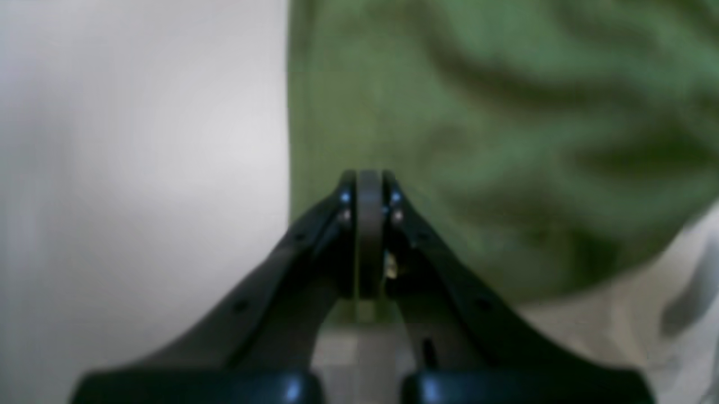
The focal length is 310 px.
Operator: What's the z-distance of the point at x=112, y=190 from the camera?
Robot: 5.9 in
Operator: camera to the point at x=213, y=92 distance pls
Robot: 6.0 in
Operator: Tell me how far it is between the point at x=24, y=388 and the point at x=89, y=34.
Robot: 6.9 in
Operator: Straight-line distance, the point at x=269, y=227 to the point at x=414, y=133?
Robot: 3.3 in
